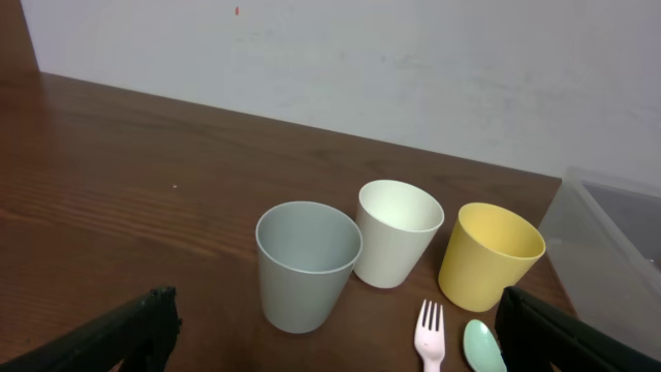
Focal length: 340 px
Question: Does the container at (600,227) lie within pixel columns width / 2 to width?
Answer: yes

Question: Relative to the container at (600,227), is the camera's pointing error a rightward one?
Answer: no

